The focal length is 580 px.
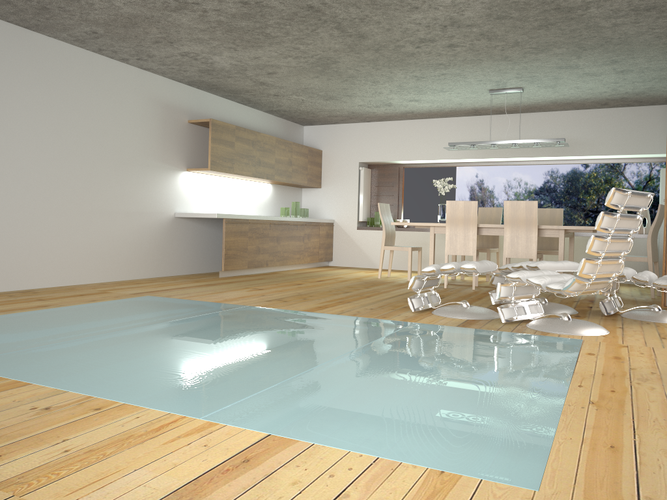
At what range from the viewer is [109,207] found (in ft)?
20.8

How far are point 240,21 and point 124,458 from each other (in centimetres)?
423

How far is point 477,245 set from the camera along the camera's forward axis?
823 cm

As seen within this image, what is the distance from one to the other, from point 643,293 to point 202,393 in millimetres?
6004

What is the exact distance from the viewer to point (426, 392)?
239cm

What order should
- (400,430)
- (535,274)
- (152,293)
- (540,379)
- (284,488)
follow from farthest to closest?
(152,293), (535,274), (540,379), (400,430), (284,488)

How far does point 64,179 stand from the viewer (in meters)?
5.82

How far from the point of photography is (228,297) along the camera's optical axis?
5279mm

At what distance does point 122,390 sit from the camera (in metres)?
2.29

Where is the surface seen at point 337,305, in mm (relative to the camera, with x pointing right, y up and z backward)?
(31, -627, -4956)

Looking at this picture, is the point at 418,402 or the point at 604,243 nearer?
the point at 418,402

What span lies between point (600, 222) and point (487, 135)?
17.8ft

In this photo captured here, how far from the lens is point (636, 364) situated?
3.00 meters

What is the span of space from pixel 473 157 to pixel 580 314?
14.7 ft

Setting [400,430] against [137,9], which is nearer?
[400,430]

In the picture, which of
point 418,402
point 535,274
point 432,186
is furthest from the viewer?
point 432,186

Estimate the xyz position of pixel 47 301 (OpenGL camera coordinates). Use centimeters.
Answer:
(-233, -56, -471)

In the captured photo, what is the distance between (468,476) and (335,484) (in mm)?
371

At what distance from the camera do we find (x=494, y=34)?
519 centimetres

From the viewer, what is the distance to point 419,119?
9309mm

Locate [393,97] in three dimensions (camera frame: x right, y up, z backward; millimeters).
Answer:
(818, 1829, -7834)

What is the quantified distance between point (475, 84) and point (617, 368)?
4.81 metres

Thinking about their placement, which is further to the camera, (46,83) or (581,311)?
(46,83)
